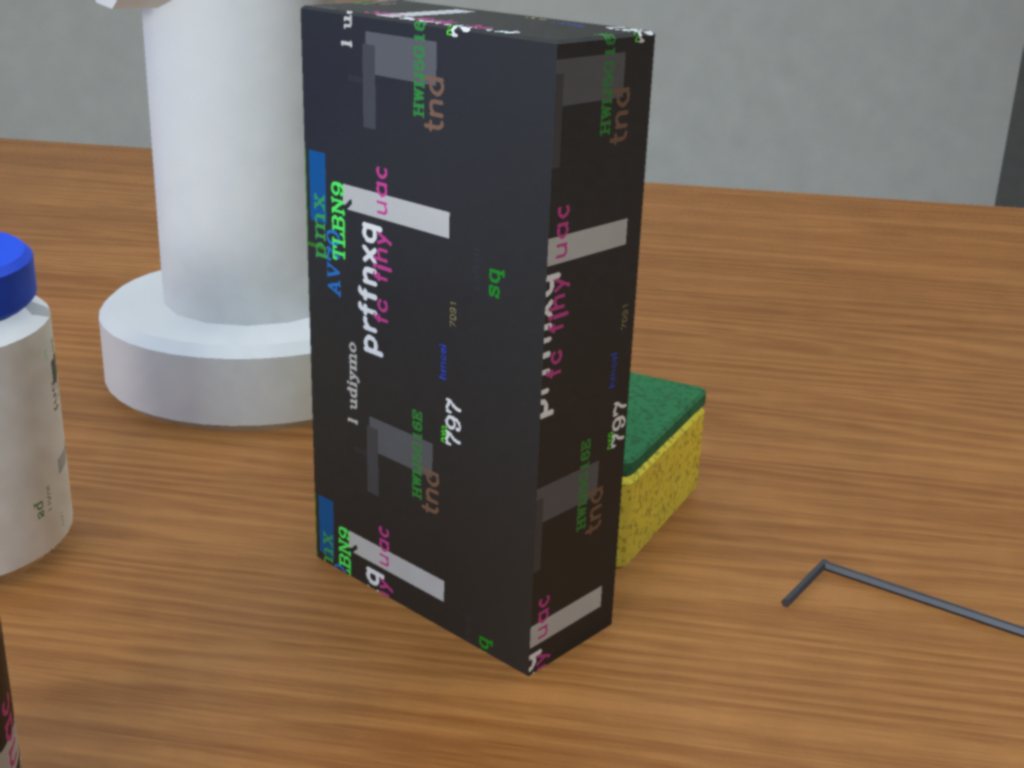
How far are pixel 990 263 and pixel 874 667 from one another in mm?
451

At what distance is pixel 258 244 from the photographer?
0.469 meters

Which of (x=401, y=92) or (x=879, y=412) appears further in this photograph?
(x=879, y=412)

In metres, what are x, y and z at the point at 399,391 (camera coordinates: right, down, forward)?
(-0.031, 0.002, 0.337)

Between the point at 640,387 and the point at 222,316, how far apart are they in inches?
6.60

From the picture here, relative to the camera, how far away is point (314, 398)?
14.37 inches

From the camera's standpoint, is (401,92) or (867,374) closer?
(401,92)

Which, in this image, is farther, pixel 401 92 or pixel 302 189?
pixel 302 189

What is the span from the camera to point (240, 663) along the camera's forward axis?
0.333 m

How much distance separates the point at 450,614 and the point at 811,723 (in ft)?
0.332

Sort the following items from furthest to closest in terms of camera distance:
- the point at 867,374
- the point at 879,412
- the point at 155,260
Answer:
the point at 155,260, the point at 867,374, the point at 879,412

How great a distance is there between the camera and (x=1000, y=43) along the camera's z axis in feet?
10.057

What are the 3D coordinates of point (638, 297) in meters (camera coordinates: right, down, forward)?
(0.066, -0.045, 0.644)

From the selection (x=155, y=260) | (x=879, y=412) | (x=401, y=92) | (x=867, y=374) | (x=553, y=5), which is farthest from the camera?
(x=553, y=5)

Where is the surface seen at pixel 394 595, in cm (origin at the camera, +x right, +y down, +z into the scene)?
(-3.4, 6.2, 36.3)

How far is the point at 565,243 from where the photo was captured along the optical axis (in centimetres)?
29.1

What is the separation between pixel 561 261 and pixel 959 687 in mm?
161

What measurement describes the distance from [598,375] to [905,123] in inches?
122.30

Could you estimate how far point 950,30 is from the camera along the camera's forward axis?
308.1cm

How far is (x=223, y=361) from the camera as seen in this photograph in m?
0.458

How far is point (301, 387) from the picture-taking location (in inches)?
18.46

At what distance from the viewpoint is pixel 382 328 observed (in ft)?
1.100

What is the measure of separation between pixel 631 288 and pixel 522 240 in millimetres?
38
